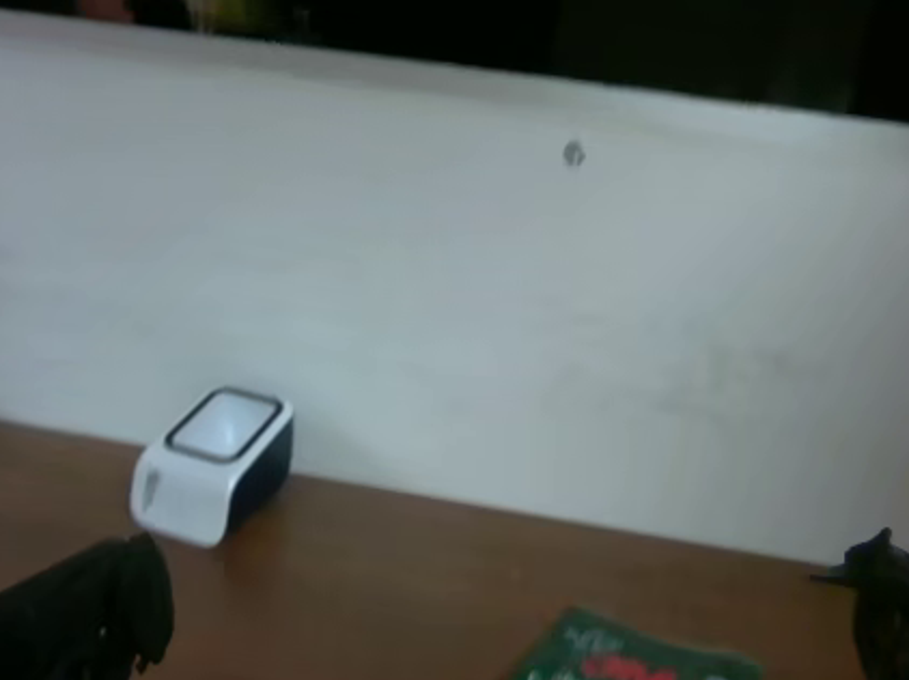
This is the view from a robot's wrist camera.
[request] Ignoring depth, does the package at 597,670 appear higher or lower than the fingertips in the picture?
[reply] lower
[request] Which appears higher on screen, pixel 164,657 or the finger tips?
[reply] the finger tips
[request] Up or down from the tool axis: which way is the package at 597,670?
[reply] down
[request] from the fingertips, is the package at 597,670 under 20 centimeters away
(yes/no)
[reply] no
